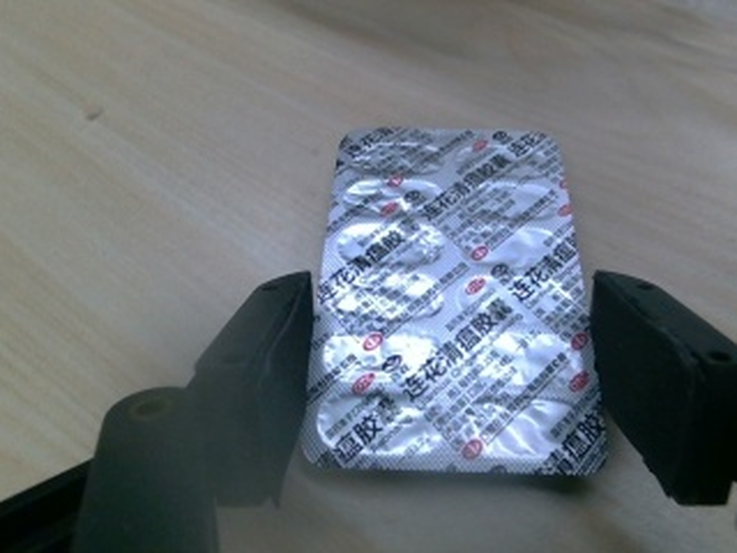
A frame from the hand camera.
Question: Pick the nearer of the spot at pixel x=130, y=510 and the spot at pixel x=206, y=277.
Answer: the spot at pixel x=130, y=510

Question: Pick the nearer of the spot at pixel x=434, y=231 and the spot at pixel x=88, y=153.
Answer: the spot at pixel x=434, y=231

Question: Pick the nearer of the spot at pixel x=392, y=97 and the spot at pixel x=510, y=406.
Answer: the spot at pixel x=510, y=406

Question: Give me the range from the camera to the spot at pixel x=77, y=49.
Answer: about 17.9 cm

